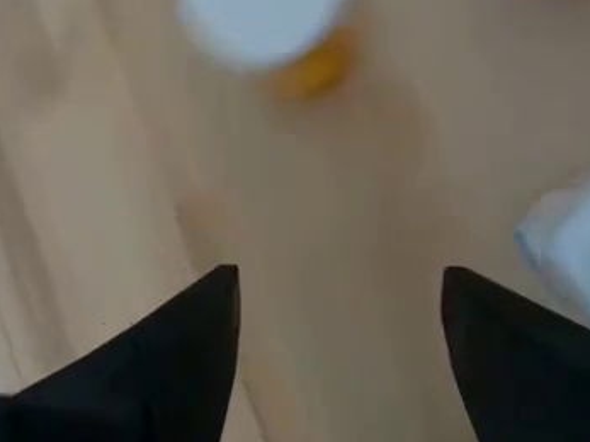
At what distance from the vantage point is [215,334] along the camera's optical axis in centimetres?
8.3

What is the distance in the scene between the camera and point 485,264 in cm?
20.2

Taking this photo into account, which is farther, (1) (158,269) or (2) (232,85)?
(1) (158,269)

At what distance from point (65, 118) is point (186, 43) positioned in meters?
0.107

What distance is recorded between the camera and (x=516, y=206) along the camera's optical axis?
199 millimetres

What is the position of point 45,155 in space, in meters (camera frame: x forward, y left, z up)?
(0.407, 0.185, 0.049)

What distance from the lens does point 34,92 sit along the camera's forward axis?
1.337ft

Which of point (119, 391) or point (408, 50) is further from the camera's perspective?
point (408, 50)

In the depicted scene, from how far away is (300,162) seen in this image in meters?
0.214

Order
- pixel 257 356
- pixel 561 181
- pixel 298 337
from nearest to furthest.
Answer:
pixel 561 181 → pixel 298 337 → pixel 257 356

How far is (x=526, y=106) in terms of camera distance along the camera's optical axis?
7.75 inches

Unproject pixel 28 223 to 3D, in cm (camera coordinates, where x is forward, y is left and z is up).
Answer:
(41.1, 19.9, -0.2)

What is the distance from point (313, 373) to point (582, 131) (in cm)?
13.3

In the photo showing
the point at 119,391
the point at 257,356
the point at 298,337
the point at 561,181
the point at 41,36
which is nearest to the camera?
the point at 119,391

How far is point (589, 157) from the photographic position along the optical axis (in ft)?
0.634

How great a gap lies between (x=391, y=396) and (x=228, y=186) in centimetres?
10.2

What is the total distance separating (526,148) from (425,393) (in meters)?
0.097

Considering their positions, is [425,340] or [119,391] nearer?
[119,391]

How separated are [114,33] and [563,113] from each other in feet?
1.032

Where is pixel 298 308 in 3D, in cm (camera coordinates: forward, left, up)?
(21.5, -0.1, -3.4)

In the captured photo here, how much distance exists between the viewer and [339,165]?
8.31 inches

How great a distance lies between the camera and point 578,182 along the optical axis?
7.63 inches

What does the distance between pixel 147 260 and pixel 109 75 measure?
136mm
